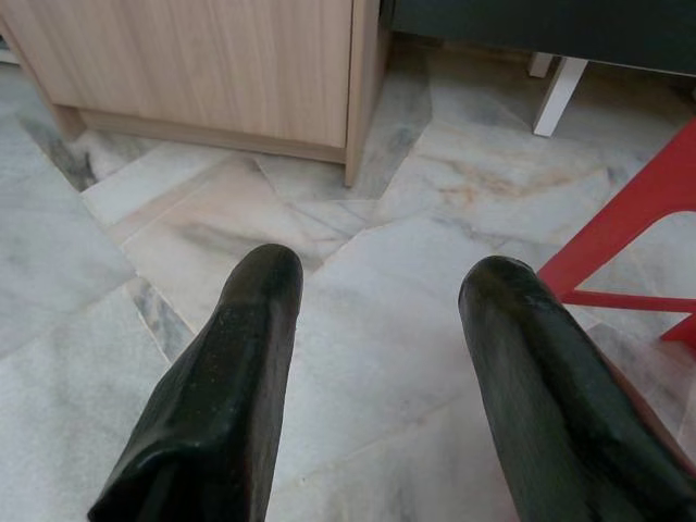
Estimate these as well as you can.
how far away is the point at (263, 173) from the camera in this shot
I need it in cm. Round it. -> 86
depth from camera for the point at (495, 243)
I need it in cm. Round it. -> 79
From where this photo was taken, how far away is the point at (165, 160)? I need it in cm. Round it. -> 87
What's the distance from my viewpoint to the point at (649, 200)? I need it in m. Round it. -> 0.35
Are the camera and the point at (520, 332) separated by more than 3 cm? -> yes
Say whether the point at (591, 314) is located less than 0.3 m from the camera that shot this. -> no
